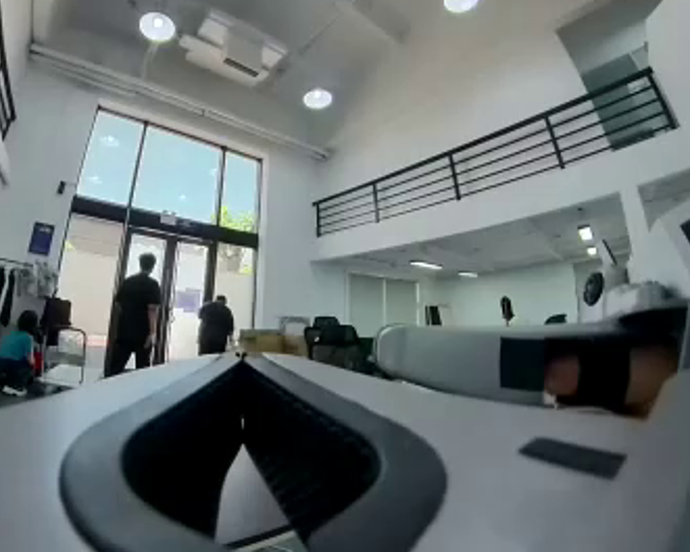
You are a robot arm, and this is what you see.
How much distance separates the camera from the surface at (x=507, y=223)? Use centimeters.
457.1
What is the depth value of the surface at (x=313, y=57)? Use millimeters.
5187
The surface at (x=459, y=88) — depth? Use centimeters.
490.5
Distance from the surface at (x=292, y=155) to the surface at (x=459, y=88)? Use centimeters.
380.0
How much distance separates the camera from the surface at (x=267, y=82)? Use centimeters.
568.5
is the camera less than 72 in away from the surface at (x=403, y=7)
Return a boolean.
false
